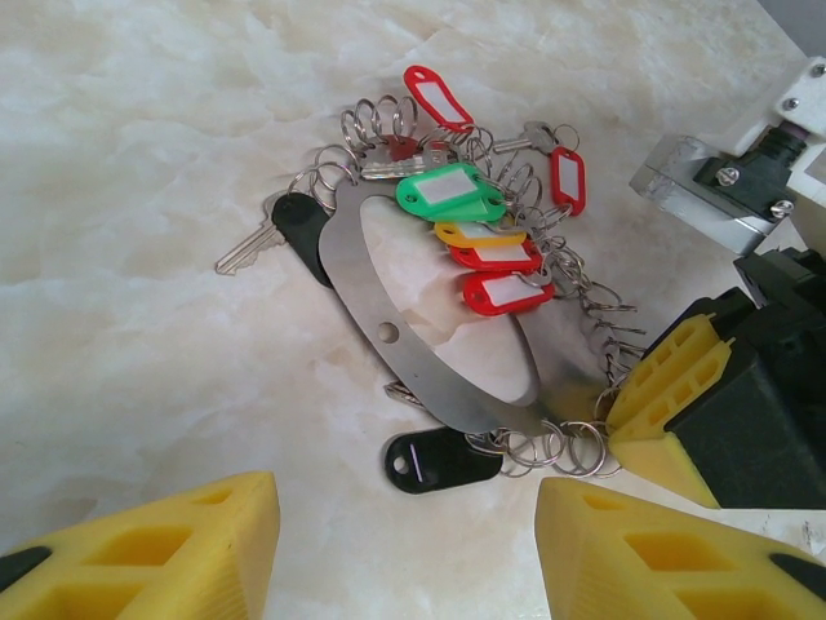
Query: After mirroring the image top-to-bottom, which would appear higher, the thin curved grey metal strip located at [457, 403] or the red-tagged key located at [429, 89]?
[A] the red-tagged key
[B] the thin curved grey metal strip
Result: B
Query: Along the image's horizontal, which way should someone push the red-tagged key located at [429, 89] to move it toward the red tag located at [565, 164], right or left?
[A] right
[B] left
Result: A
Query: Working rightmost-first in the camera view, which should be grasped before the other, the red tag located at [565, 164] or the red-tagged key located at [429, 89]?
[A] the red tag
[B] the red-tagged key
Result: A
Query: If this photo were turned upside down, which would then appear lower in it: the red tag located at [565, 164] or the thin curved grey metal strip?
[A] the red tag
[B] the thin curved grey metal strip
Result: A
